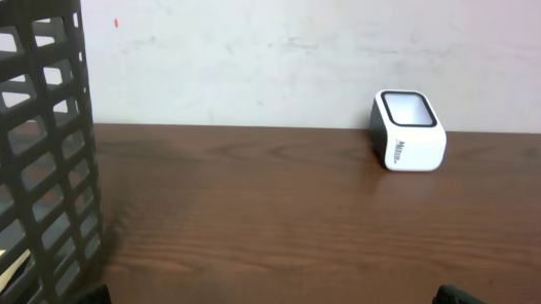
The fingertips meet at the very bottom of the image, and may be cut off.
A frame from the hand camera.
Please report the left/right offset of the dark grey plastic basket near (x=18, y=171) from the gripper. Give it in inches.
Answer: Left 5 inches.
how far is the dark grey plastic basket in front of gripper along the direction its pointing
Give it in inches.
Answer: 3 inches.
